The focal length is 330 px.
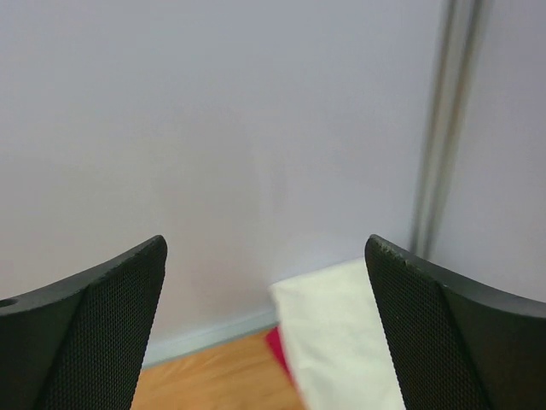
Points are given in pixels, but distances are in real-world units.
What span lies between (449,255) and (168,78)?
444 mm

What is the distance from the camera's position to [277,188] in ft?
1.372

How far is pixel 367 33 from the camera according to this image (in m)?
0.322

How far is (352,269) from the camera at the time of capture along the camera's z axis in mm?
568

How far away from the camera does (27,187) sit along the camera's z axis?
1.095ft

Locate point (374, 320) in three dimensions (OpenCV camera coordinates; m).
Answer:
(0.164, 0.183, 0.515)

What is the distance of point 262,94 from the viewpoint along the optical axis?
1.098ft

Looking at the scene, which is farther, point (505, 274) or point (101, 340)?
point (505, 274)

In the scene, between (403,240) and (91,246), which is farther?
(403,240)

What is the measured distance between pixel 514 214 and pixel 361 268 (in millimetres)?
269

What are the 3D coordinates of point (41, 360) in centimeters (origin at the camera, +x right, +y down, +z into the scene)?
(-4.8, 3.3, 6.9)

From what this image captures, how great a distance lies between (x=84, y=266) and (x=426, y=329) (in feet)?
1.414

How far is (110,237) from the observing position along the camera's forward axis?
1.313 ft

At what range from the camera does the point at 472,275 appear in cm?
44.2

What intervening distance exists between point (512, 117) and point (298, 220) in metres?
0.268

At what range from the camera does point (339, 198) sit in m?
0.459

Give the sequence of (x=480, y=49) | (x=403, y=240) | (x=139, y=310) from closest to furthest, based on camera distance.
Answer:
(x=139, y=310), (x=480, y=49), (x=403, y=240)
